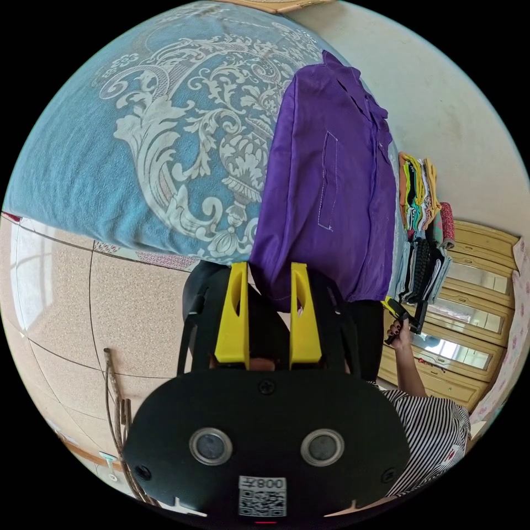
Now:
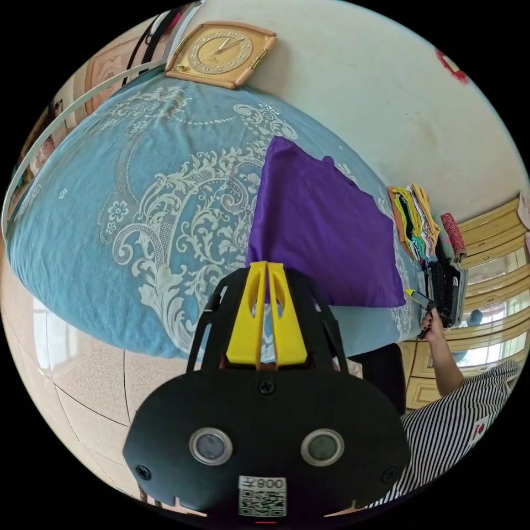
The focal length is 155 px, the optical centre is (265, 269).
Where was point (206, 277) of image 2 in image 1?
[218, 119]
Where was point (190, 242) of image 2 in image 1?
[206, 84]
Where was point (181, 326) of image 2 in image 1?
[165, 170]
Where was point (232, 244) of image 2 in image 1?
[257, 103]
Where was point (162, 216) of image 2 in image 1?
[178, 61]
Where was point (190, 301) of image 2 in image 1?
[188, 140]
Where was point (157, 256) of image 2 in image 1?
[157, 89]
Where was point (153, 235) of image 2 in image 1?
[161, 72]
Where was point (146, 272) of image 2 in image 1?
[136, 103]
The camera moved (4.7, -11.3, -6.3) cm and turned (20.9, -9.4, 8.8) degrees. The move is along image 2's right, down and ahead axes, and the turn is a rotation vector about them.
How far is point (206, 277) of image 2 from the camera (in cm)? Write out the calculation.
Match in image 1: (218, 119)
Lens distortion: too large to triangulate
Estimated depth ≈ 23.4 cm
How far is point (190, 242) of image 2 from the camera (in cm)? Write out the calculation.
Match in image 1: (206, 84)
Lens distortion: too large to triangulate
Estimated depth ≈ 23.4 cm
